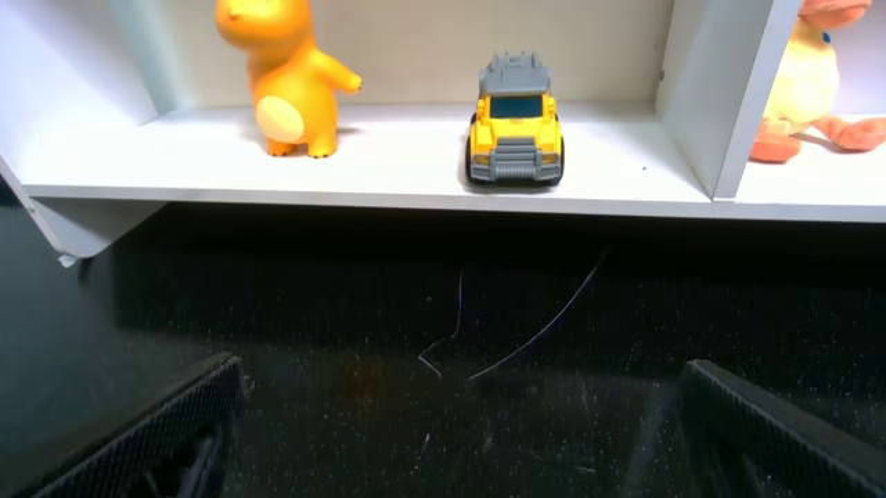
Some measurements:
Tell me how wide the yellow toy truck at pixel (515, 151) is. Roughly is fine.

Roughly 0.05 metres.

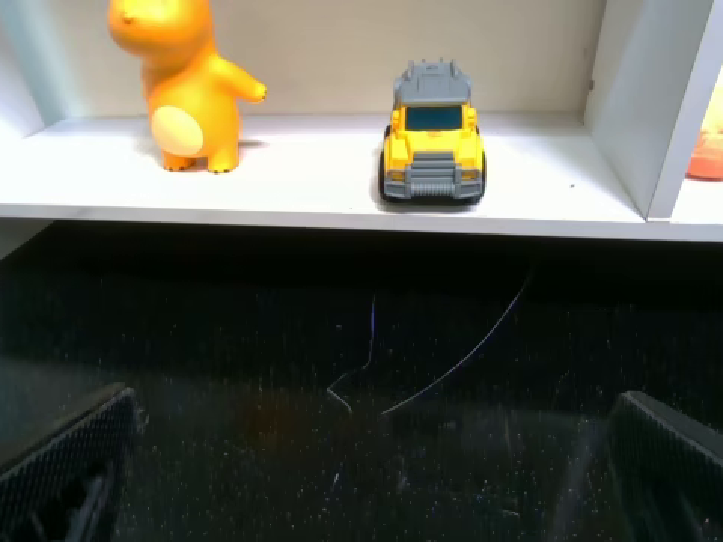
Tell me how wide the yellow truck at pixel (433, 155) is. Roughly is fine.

Roughly 0.05 metres.

